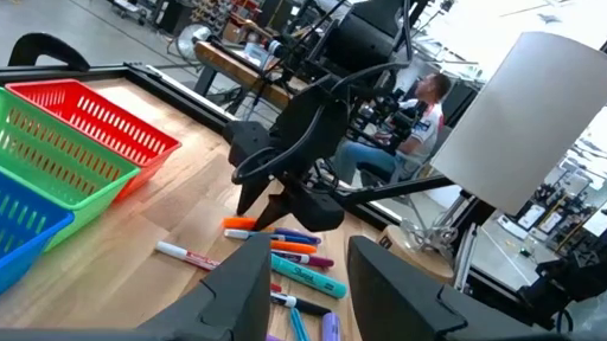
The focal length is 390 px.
L/R offset to the green basket at (32, 147): Left: 9.8 inches.
the red basket at (61, 96) horizontal offset from tool tip: Left: 10.5 inches.
distance, fingertips to the teal marker at (291, 269): 13.6 inches.
the red basket at (61, 96) distance from lens: 17.5 inches.
